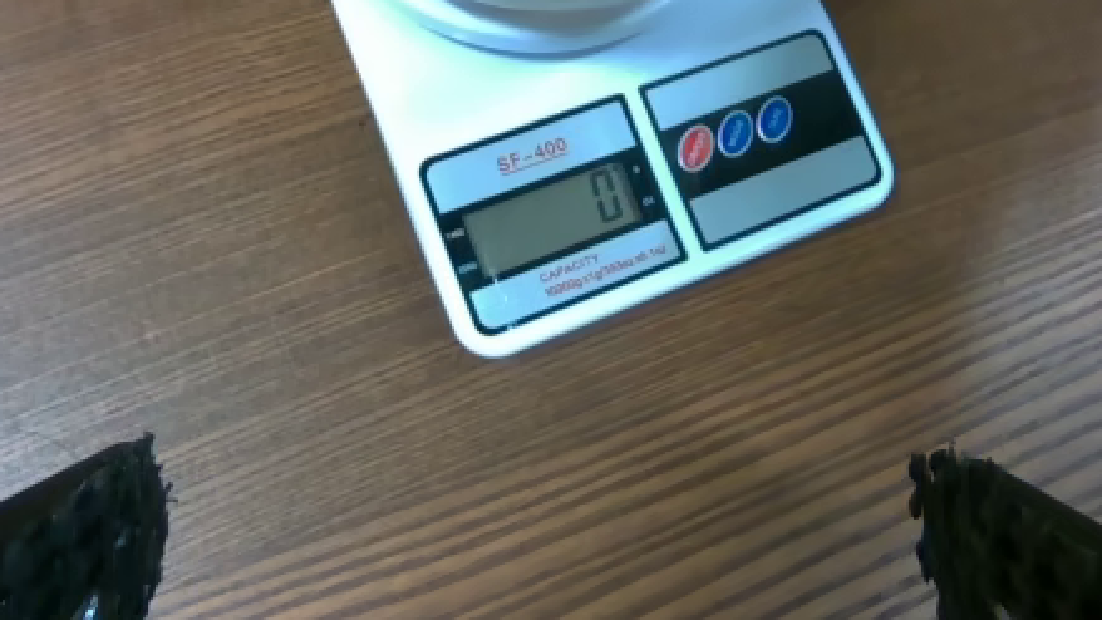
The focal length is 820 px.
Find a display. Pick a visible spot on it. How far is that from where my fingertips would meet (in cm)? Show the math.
Where the fingertips would meet: pixel (552, 494), depth ~ 9.5 cm
Display: pixel (578, 207), depth ~ 24.7 cm
Ahead = object depth - fingertip depth = 24.7 - 9.5 = 15.2 cm
Right of the fingertips ~ 0.6 cm
Down from the fingertips ~ -3.3 cm
Straight-line distance = sqrt(ahead**2 + right**2 + down**2) = sqrt(15.2**2 + 0.6**2 + (-3.3)**2) = 15.6 cm
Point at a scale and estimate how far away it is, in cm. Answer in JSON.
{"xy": [613, 166], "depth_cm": 25.1}
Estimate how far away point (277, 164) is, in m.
0.260
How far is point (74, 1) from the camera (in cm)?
26.7
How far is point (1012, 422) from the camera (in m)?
0.265
